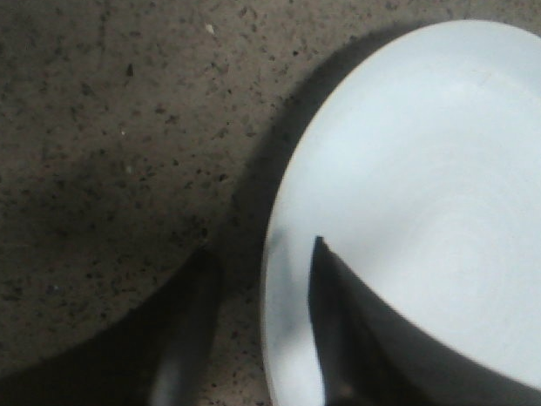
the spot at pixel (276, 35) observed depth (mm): 146
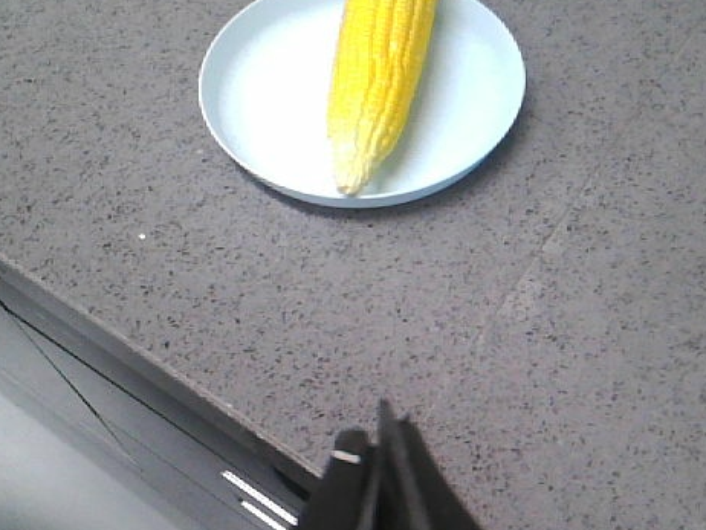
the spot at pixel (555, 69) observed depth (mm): 454
